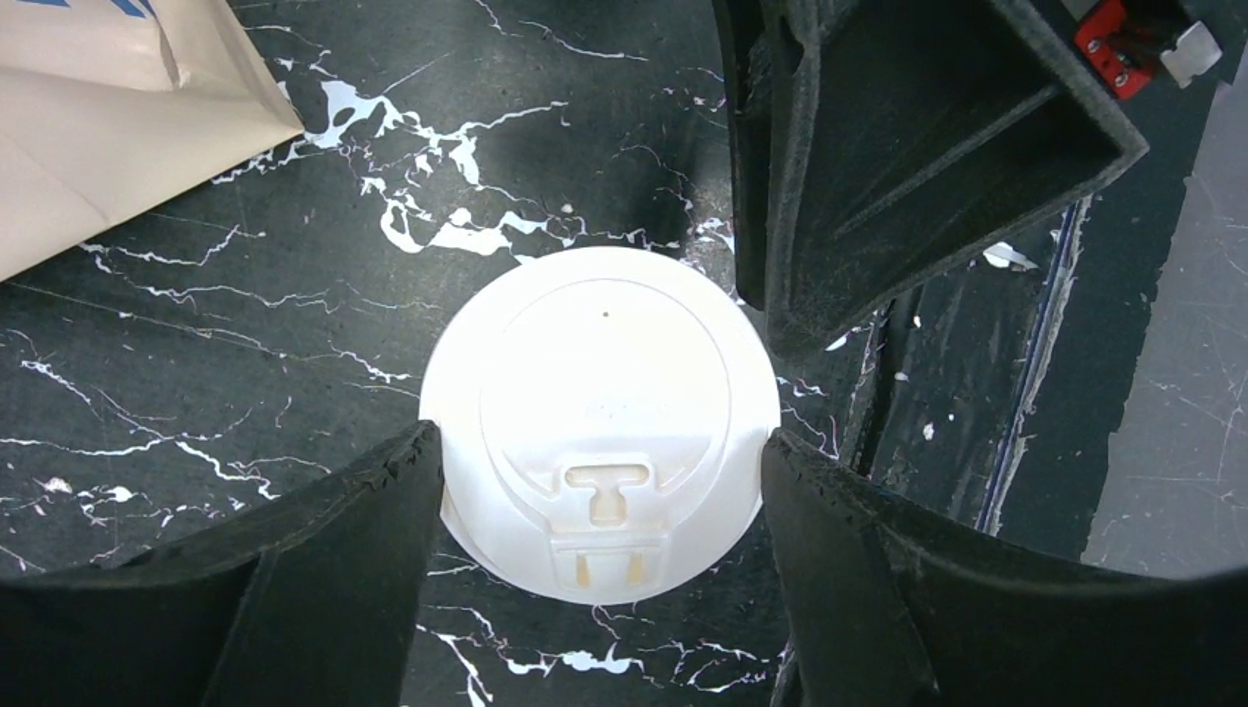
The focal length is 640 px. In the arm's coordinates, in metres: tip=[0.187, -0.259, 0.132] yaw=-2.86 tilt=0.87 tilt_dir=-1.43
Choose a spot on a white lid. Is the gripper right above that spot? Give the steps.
White lid: at (599, 398)
Where the gripper would land: (602, 435)
Gap right in the picture: about -0.002 m
Gap up in the picture: about 0.009 m
Picture right, in the arm's axes = (cos(yaw), sin(yaw)) = (cos(-2.86), sin(-2.86)) = (-0.961, -0.278)
Picture up, in the arm's axes = (-sin(yaw), cos(yaw)) = (0.278, -0.961)
Move = gap right * picture right + gap up * picture up = -0.002 * (-0.961, -0.278) + 0.009 * (0.278, -0.961) = (0.004, -0.008) m
Target = tip + move = (0.187, -0.259) + (0.004, -0.008) = (0.191, -0.267) m
Distance to move = sqrt(0.004^2 + (-0.008)^2) = 0.009 m
Lined up (within 0.02 m)? 0.009 < 0.02, so yes
